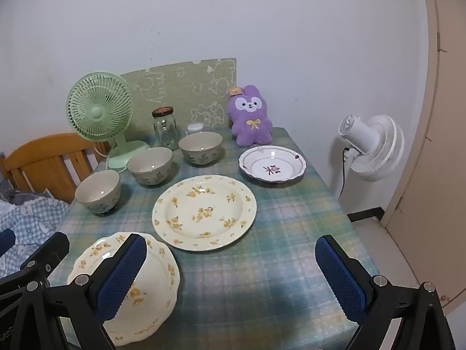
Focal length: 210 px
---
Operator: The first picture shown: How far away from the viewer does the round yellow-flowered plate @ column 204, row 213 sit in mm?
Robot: 417 millimeters.
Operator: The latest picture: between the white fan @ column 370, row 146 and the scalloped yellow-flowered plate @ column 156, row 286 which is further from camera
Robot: The white fan.
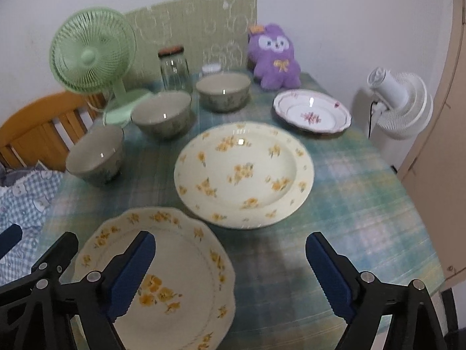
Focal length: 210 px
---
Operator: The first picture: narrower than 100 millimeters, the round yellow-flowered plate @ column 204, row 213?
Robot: No.
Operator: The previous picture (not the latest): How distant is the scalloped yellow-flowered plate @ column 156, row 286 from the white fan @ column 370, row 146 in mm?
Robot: 798 millimeters.
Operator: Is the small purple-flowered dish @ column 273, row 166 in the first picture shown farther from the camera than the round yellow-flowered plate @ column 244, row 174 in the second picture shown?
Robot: Yes.
